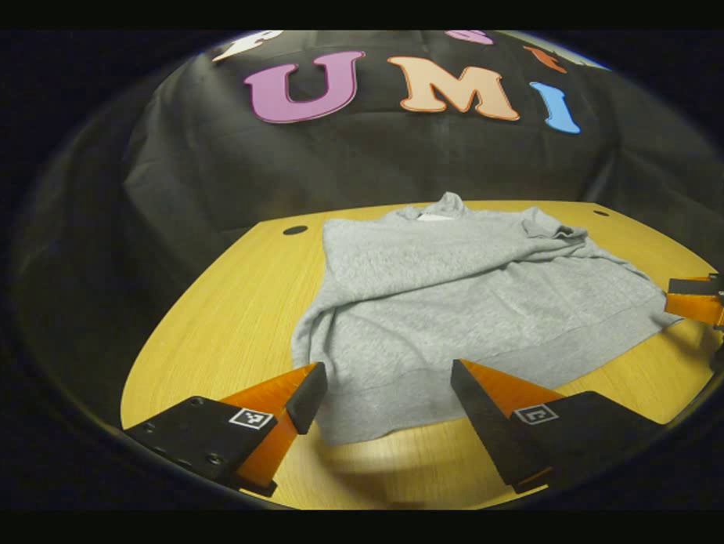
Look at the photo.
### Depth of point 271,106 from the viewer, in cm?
48.3 centimeters

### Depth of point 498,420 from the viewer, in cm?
7.2 centimeters

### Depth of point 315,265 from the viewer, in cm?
37.4 centimeters

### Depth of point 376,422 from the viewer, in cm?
14.1 centimeters

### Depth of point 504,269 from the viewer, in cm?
28.4 centimeters

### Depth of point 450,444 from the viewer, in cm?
11.8 centimeters

